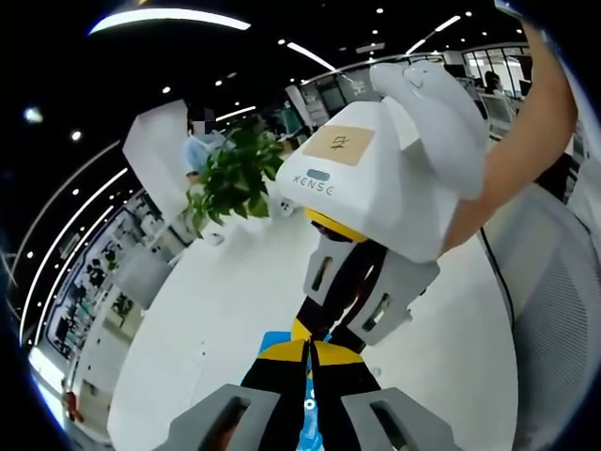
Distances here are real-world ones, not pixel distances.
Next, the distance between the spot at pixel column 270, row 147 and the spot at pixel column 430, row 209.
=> 23.1 in.
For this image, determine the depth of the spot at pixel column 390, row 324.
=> 4.1 in.
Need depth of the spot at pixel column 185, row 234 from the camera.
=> 119.7 in.
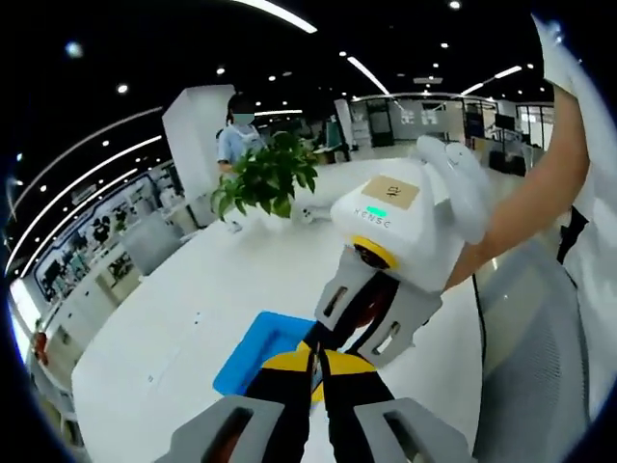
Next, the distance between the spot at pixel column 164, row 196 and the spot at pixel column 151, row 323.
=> 120.5 in.
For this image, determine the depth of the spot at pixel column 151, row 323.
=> 17.0 in.
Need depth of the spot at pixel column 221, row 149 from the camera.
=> 48.7 in.
